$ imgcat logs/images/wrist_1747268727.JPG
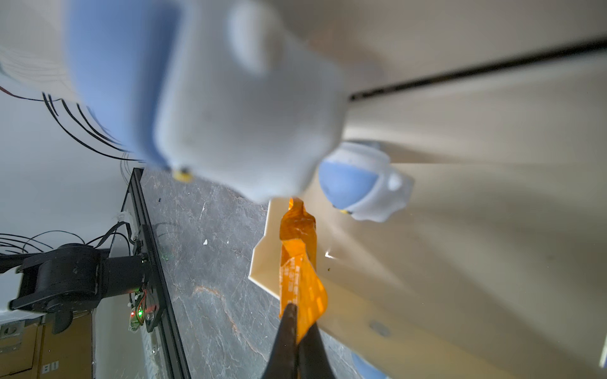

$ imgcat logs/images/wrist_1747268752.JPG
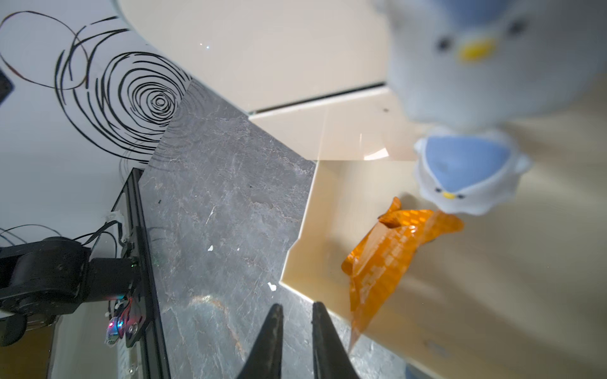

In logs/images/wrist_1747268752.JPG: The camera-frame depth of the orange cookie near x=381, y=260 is 104 mm.
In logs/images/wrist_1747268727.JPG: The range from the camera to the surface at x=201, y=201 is 321 mm.
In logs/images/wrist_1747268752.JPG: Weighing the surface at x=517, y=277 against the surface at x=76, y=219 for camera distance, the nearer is the surface at x=517, y=277.
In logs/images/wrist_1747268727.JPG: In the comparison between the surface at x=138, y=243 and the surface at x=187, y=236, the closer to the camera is the surface at x=187, y=236.
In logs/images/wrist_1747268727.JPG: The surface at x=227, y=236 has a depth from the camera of 265 mm.
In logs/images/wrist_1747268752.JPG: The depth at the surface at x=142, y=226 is 434 mm.
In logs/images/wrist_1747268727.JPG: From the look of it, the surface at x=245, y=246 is 239 mm from the camera.
